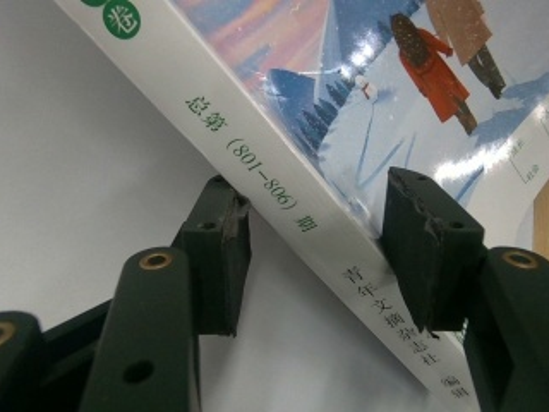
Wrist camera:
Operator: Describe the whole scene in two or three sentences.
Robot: A dark two-fingered gripper is positioned around a thick paperback lying diagonally on a plain, pale surface. The spine is white with Chinese text, and the cover shows an illustrated snowy landscape with two people in coats and a small snowman.
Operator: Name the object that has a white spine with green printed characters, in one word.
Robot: Book
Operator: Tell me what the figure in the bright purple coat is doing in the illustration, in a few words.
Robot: The coat is red, not purple; the figure is walking.
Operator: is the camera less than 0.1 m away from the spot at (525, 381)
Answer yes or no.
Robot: Yes.
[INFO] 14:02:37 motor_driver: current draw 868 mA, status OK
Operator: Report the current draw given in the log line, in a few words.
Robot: 868 mA
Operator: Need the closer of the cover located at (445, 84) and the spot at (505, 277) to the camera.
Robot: The spot at (505, 277).
